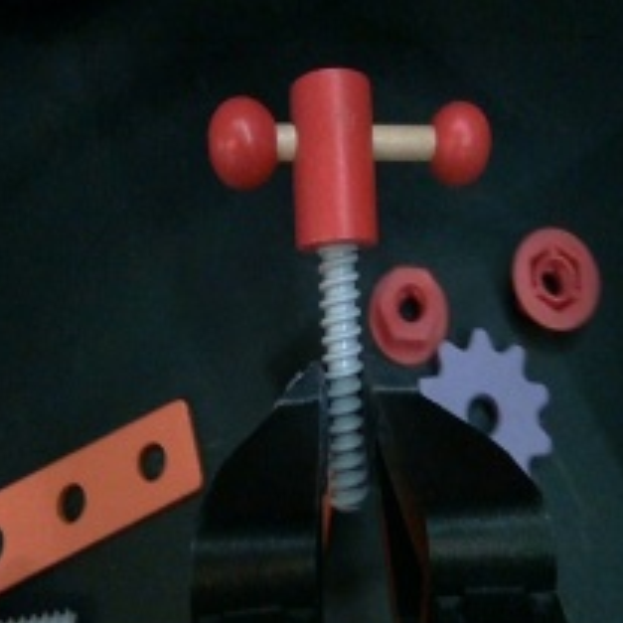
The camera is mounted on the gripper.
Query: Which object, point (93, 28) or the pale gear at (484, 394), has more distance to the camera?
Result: Point (93, 28)
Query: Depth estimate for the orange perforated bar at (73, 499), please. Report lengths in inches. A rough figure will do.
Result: 8 in
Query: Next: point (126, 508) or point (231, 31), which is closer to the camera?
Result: Point (126, 508)
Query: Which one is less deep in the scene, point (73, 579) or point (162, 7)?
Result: Point (73, 579)
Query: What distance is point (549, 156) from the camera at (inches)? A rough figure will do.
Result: 9 in
